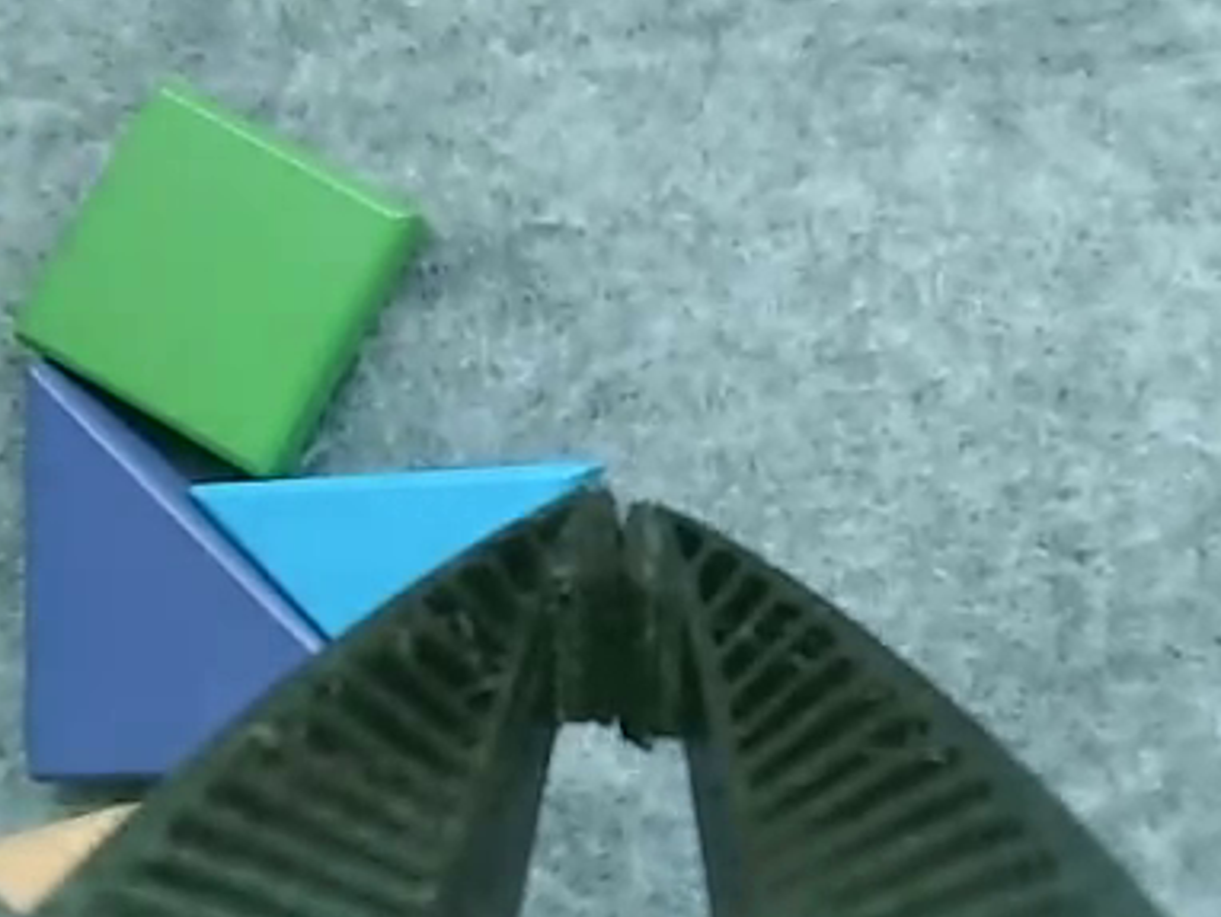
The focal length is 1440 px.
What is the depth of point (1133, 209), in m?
0.172
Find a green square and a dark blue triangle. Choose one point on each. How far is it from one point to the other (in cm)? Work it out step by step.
Green square: pixel (222, 273), depth ≈ 16.6 cm
Dark blue triangle: pixel (119, 599), depth ≈ 16.1 cm
Difference in the image plane ≈ 3.7 cm
Depth difference = 16.6 − 16.1 = 0.5 cm
Total distance = √(difference in the image plane² + depth difference²) = √(3.7² + 0.5²) = 3.7 cm
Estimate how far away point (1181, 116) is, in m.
0.174
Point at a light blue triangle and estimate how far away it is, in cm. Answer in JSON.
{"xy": [407, 525], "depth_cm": 16.0}
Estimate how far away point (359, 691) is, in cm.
9.7
